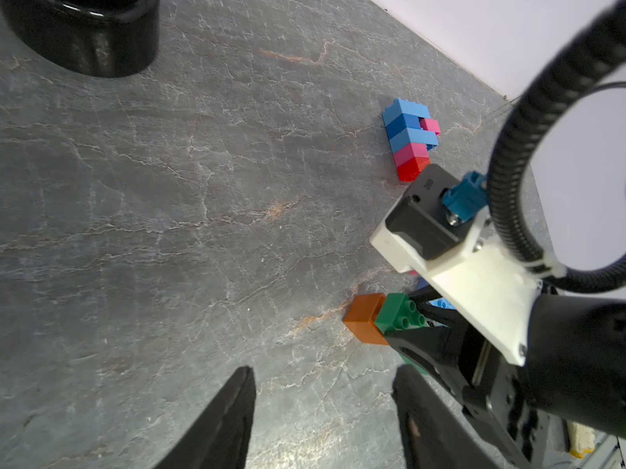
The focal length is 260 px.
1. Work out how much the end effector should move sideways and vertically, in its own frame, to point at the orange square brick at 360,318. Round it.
Right 4 centimeters / down 9 centimeters.
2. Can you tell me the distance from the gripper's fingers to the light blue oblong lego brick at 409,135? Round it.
32 centimeters.
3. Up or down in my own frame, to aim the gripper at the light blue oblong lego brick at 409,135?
Up.
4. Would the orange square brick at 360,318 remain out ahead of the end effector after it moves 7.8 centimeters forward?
Yes.
